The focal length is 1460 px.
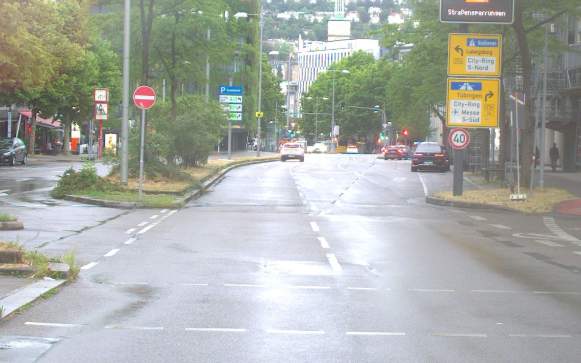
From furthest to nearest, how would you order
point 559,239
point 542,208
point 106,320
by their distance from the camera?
1. point 542,208
2. point 559,239
3. point 106,320

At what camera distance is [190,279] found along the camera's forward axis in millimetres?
17431

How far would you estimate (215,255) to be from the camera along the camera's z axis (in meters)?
21.3

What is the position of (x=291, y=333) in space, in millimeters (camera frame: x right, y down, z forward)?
(7, 1298, 12548)

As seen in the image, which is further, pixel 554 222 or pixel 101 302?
pixel 554 222

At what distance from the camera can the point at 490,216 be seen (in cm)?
3455

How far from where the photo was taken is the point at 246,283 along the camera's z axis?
17.0m

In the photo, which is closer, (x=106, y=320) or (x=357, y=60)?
(x=106, y=320)

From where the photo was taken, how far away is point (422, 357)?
11407 millimetres

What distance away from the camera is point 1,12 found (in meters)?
72.1

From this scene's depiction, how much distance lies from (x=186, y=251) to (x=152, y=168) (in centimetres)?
2660

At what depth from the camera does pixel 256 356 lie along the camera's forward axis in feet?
36.3

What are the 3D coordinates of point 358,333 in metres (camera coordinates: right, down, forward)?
(0.59, 1.32, 12.72)

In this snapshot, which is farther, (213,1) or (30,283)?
(213,1)

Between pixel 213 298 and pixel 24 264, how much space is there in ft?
8.97

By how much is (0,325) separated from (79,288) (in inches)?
156

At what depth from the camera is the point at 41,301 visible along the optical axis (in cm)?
1414

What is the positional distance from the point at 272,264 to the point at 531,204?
64.4 ft

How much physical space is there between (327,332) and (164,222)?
59.2ft

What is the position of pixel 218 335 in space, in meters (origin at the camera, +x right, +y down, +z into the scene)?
(-0.61, 1.30, 12.38)

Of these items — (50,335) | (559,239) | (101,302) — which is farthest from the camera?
(559,239)

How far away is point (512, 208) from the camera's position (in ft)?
124

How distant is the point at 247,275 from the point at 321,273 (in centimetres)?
118
